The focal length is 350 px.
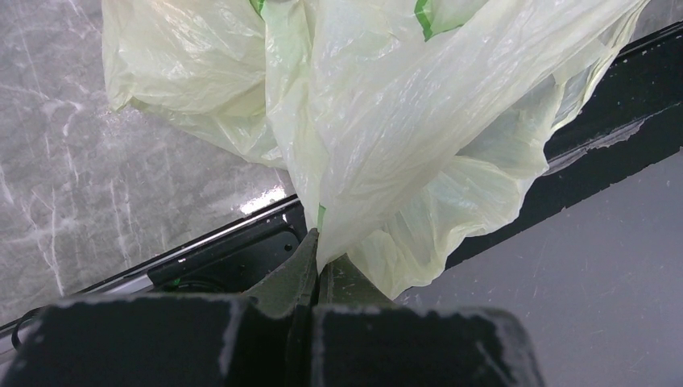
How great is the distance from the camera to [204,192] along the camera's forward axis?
0.27 meters

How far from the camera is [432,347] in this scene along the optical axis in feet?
0.10

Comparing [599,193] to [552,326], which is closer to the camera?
[599,193]

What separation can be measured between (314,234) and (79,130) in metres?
0.20

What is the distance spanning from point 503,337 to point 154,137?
0.27 m

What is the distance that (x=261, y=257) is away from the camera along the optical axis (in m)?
0.28

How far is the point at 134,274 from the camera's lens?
26.8 centimetres

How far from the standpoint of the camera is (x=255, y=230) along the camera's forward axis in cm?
27.9

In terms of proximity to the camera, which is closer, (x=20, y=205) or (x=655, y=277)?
(x=20, y=205)

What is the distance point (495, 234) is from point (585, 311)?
0.562 feet

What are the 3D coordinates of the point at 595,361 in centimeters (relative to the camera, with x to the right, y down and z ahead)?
(31.2, 20.2, 42.0)

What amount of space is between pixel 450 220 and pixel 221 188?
17.0 centimetres

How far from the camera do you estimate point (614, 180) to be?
0.34 m

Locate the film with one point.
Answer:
(387,121)

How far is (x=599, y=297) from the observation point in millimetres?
389

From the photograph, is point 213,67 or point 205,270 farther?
point 205,270

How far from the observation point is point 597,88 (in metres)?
0.32

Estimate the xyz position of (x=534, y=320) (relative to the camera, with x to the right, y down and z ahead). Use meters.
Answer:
(0.211, 0.136, 0.375)
